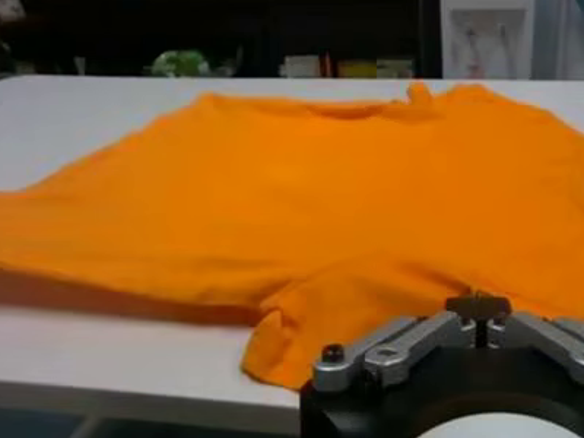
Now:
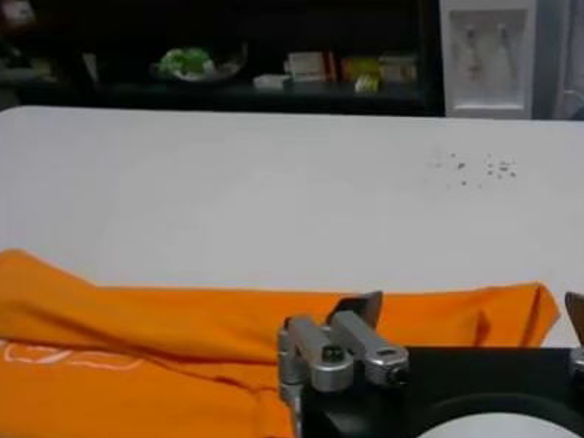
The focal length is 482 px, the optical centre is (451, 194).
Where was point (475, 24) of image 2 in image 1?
[475, 22]
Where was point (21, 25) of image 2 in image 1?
[10, 22]
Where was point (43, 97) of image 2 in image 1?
hidden
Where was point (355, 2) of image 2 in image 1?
[353, 6]
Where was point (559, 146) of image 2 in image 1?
out of view
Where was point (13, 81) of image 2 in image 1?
out of view
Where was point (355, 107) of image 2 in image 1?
hidden
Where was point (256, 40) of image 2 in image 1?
[251, 44]
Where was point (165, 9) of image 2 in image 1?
[160, 12]
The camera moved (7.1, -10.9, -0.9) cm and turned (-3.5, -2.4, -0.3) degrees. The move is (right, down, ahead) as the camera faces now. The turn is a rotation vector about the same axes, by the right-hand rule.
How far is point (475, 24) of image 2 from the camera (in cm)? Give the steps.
Match in image 1: (475, 22)
Lens distortion: small
Without the rotation = (475, 22) rotated by (3.5, 2.4, 0.3) degrees = (497, -12)
Parallax in y = -12 - 24 = -36 px
Pixels from centre = -12 - 194 = -206 px
Depth = (focal length * move down - pixels from centre * move ahead) / parallax = (482 * (-10.9) - (-206) * (-0.9)) / (-36) = (-5253.8 - 185.4) / (-36) = -5439.2 / (-36) = 151.1 cm
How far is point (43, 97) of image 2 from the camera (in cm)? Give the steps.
Match in image 1: hidden, so can't triangulate
Estimated depth ~ 211.9 cm
